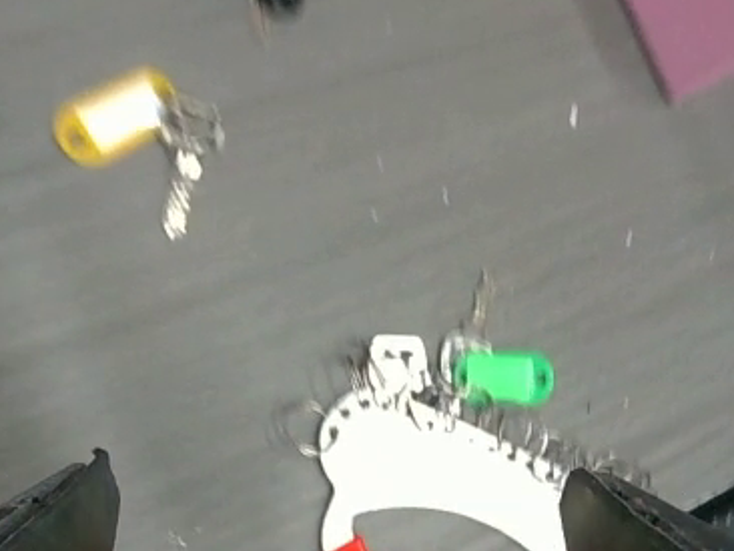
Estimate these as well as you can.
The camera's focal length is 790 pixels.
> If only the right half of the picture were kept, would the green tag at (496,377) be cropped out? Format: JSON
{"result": "no"}
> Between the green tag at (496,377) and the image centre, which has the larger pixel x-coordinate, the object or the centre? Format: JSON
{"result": "the object"}
